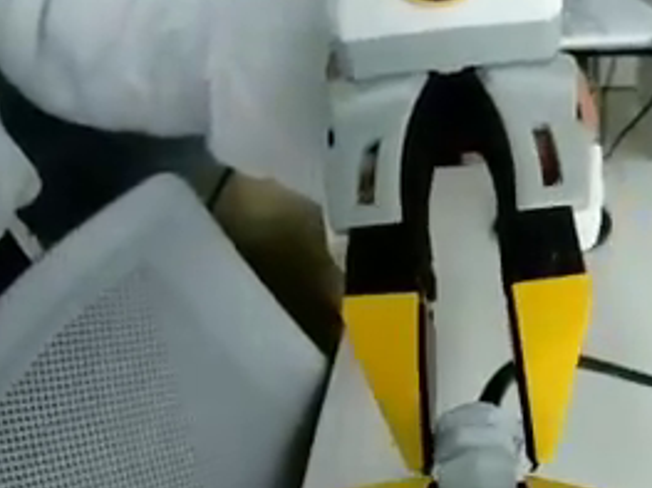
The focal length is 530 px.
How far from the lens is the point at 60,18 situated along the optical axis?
273 millimetres

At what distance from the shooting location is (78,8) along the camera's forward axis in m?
0.27

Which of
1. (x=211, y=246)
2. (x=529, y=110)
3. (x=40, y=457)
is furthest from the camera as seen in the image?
(x=211, y=246)

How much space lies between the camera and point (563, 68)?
15.9cm

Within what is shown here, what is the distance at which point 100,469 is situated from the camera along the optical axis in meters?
0.23

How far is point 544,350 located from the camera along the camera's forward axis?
0.12m

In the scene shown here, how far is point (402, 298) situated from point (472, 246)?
317 mm

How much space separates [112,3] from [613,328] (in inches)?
15.08

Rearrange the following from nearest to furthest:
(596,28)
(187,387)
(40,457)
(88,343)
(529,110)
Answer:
1. (529,110)
2. (40,457)
3. (88,343)
4. (187,387)
5. (596,28)

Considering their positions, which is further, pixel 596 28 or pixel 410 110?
pixel 596 28

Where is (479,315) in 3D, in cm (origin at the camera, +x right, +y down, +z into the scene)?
(10.9, 5.2, 36.5)

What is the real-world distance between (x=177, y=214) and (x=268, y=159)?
7.0 centimetres

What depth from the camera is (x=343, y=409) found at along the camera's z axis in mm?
323

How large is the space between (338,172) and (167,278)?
0.17m

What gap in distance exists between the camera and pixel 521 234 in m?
0.14

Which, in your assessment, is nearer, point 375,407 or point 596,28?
point 375,407

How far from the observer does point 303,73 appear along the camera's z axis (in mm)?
247

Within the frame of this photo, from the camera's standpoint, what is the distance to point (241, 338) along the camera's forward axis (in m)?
0.32

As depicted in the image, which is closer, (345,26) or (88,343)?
(345,26)

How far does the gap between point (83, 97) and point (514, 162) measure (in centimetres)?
26.7

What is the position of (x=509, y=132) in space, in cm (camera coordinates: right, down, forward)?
(5.6, -3.5, 15.4)

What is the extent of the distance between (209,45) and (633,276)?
1.121 feet

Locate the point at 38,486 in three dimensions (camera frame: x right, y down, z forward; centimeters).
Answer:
(-13.9, 10.8, 19.8)
